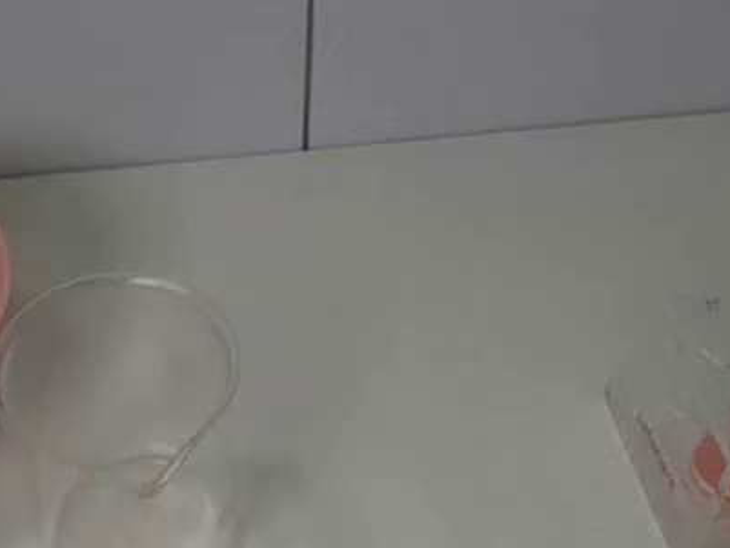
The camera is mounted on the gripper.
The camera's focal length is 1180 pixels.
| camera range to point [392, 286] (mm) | 556 |
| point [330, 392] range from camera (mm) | 513 |
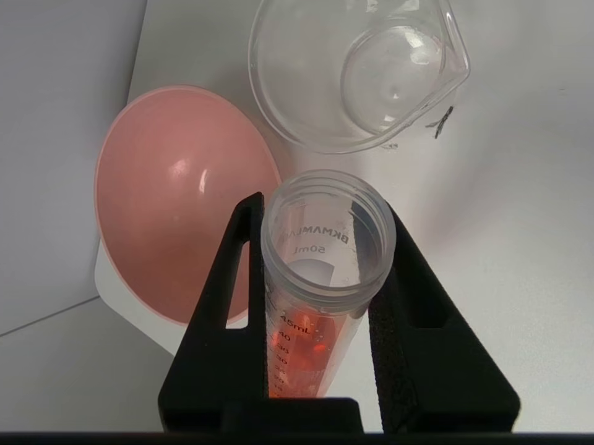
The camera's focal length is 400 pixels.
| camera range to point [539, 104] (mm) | 222 |
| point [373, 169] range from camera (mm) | 266 |
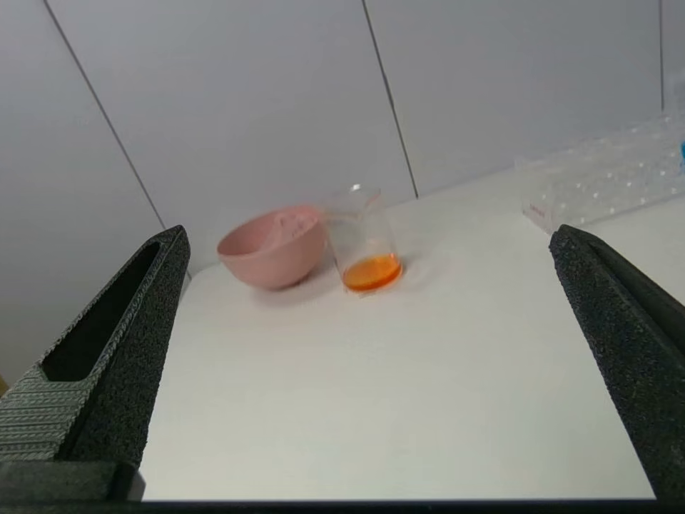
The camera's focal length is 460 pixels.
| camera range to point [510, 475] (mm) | 286 |
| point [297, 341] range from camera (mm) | 481 |
